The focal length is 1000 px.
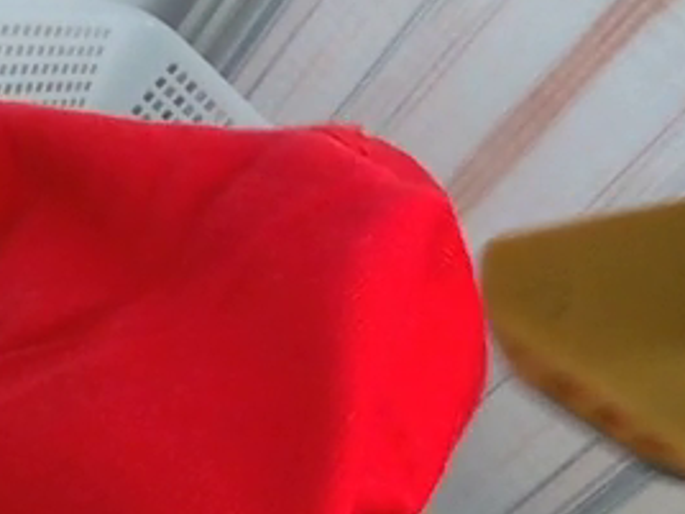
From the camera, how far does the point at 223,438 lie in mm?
74

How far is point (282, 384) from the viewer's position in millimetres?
75

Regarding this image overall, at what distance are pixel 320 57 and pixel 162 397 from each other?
0.746 meters

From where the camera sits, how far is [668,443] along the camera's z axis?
190 mm

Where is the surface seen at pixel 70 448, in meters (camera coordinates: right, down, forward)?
(-0.021, 0.015, 0.075)

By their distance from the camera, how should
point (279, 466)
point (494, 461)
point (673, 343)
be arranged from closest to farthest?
1. point (279, 466)
2. point (673, 343)
3. point (494, 461)

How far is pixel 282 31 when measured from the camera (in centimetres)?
81.8

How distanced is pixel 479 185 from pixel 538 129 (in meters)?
0.059

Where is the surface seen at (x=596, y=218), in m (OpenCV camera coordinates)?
(0.047, -0.007, 0.194)

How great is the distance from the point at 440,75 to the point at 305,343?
69.9cm

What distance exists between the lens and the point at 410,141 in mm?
772

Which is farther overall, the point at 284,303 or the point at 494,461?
the point at 494,461

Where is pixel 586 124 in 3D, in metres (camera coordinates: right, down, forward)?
(0.166, -0.091, 0.707)

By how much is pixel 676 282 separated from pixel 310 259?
132 millimetres

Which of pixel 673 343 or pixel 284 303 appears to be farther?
pixel 673 343

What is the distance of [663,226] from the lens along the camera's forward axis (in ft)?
0.642

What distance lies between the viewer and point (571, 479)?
28.67 inches

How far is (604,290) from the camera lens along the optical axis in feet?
0.624

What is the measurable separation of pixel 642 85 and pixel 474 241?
0.520ft

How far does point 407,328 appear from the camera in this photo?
8.2 centimetres

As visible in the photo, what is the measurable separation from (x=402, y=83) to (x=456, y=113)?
50 millimetres

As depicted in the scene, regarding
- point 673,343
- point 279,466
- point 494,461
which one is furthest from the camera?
point 494,461
